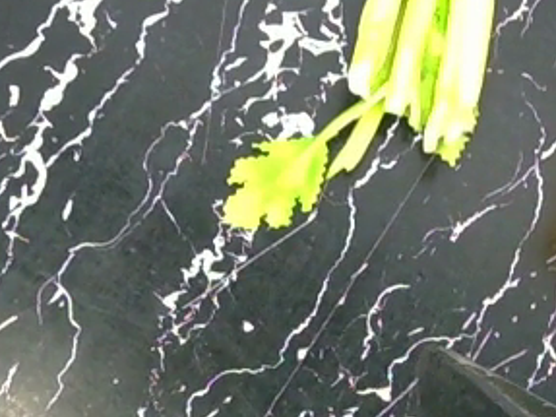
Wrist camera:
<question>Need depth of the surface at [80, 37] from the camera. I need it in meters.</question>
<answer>Approx. 0.390 m.</answer>
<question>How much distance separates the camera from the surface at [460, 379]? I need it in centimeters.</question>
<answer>Approx. 12.7 cm.</answer>
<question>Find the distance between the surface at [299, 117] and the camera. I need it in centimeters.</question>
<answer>Approx. 37.8 cm.</answer>
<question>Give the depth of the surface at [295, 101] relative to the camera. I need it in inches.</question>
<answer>Approx. 15.0 in.</answer>
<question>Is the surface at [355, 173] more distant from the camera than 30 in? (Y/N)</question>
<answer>N.</answer>
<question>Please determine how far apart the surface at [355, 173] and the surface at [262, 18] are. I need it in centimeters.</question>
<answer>Approx. 9.7 cm.</answer>
